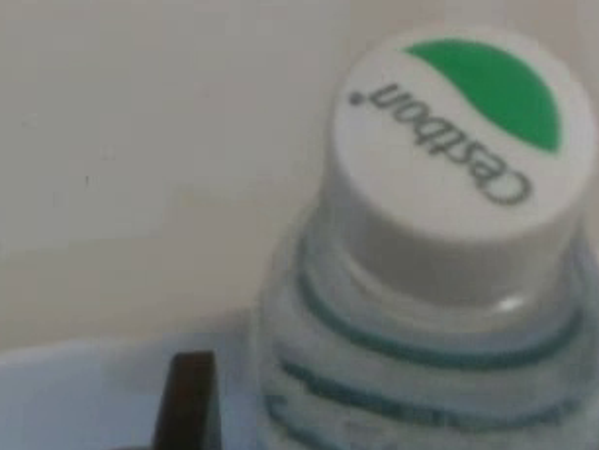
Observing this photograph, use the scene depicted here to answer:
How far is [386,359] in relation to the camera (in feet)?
0.539

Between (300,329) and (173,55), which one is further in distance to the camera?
(173,55)

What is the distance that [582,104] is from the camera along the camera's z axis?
0.454 feet

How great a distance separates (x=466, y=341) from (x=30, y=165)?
0.796 ft

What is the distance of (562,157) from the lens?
0.135 meters

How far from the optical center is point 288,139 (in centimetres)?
37.6

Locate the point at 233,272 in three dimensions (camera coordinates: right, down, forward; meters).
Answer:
(-0.020, 0.014, 0.353)

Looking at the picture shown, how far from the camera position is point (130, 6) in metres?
0.404

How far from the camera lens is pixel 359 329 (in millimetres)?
163

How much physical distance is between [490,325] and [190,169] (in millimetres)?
226

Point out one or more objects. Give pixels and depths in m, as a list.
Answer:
- bottle [451, 314]: 0.151 m

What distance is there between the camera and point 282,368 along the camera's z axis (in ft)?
0.603

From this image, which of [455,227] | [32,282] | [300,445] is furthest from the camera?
[32,282]

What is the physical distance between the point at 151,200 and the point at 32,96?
5.8 centimetres

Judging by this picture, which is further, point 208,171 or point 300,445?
point 208,171

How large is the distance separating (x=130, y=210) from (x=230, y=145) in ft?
0.126

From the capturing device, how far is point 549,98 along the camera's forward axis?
0.455 feet

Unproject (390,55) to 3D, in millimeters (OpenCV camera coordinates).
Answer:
(11, -20, 142)
